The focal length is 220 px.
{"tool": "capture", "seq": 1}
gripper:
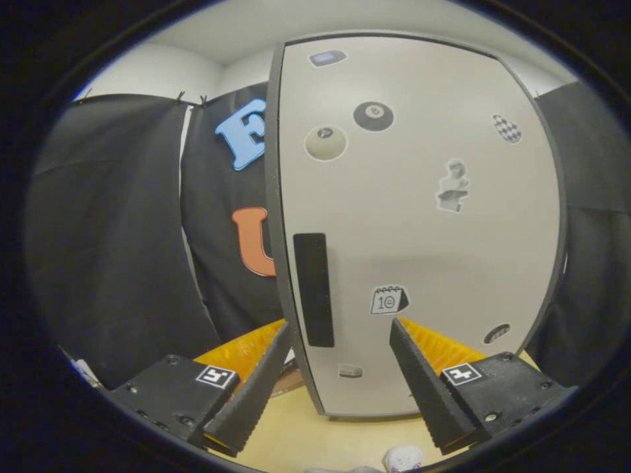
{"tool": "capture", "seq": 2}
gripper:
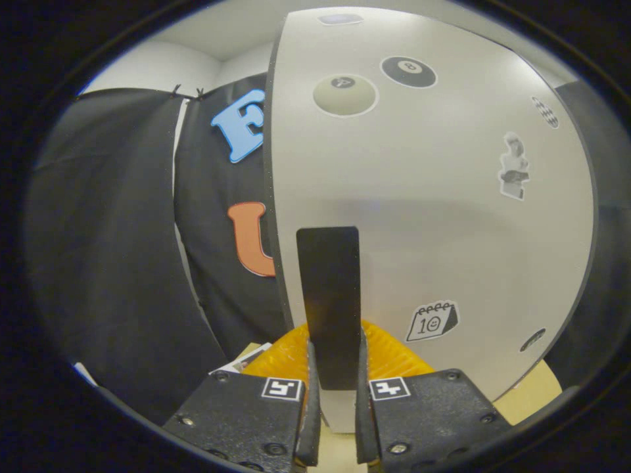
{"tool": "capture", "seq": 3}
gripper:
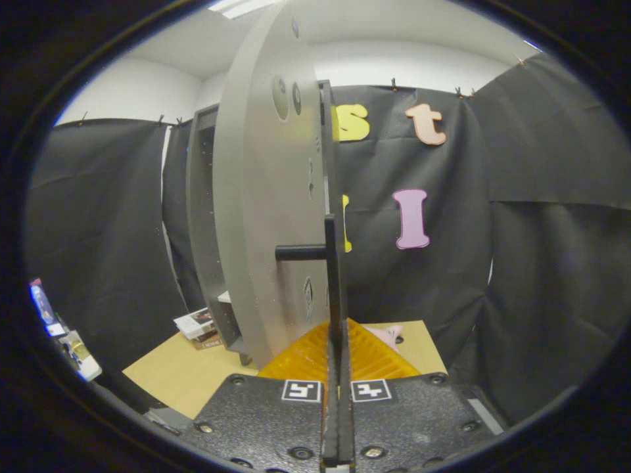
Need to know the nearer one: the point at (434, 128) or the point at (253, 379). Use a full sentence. The point at (434, 128) and the point at (253, 379) differ in depth, and the closer of them is the point at (253, 379).
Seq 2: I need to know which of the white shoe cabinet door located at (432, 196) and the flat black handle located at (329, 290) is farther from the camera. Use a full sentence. Given the white shoe cabinet door located at (432, 196) and the flat black handle located at (329, 290), the farther one from the lens is the white shoe cabinet door.
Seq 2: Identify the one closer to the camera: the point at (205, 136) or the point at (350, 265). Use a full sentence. Of the point at (205, 136) and the point at (350, 265), the shallower in depth is the point at (350, 265).
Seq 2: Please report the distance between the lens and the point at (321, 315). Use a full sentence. The camera's distance to the point at (321, 315) comes out to 10.8 cm.
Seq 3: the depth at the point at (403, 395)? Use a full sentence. From the lens, the point at (403, 395) is about 4.8 cm away.
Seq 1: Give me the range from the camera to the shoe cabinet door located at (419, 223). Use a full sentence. The distance between the lens and the shoe cabinet door located at (419, 223) is 19.7 cm.
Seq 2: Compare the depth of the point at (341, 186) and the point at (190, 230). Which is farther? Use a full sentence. Given the point at (341, 186) and the point at (190, 230), the farther one from the lens is the point at (190, 230).
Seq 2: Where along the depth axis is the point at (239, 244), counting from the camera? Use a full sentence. Measured from the camera, the point at (239, 244) is 86.0 cm away.
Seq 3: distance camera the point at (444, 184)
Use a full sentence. From where the picture was taken, the point at (444, 184) is about 44.2 cm away.
